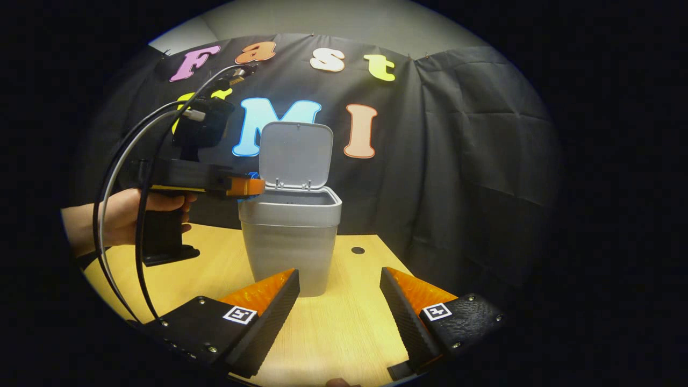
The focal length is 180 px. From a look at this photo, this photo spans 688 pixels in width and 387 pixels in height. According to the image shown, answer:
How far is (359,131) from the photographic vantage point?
2.300ft

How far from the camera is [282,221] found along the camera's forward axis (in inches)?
11.06

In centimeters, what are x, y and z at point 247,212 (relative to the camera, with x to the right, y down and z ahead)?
(-16.3, 2.9, 26.4)

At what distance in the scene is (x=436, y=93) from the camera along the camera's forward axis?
680mm

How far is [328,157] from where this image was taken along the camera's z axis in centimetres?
45.2

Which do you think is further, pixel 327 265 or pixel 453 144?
pixel 453 144

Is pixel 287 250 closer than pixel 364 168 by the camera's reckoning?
Yes

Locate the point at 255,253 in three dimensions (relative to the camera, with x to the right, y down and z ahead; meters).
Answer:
(-0.173, 0.127, 0.294)

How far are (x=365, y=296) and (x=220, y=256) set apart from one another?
0.481 meters

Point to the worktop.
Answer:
[344, 328]

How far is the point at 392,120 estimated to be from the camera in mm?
730

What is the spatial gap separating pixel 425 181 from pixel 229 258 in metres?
0.930

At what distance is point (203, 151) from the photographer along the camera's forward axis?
51.4 centimetres

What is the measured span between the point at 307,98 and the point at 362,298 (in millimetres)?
836

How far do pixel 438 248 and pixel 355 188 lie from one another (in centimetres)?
55.3

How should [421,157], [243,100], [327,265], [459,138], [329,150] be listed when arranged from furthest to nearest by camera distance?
1. [421,157]
2. [459,138]
3. [243,100]
4. [329,150]
5. [327,265]

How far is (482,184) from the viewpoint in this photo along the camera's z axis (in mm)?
581

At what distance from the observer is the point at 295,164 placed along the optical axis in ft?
1.430
